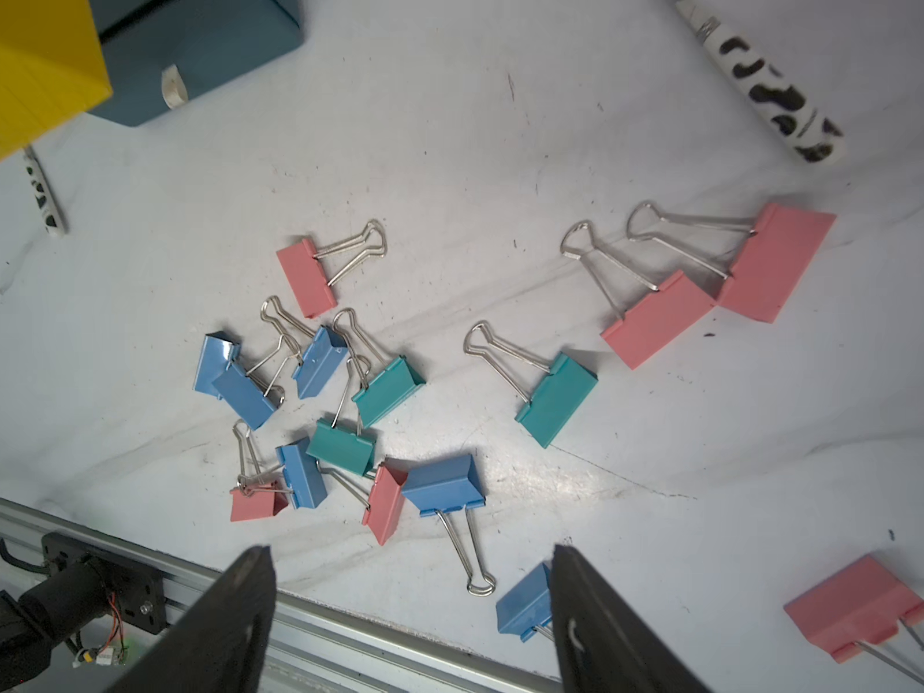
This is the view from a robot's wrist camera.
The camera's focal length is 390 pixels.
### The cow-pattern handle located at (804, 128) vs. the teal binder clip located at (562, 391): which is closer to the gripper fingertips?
the teal binder clip

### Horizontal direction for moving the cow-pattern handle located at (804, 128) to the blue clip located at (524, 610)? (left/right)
left

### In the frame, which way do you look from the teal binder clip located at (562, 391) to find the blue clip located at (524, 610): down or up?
down

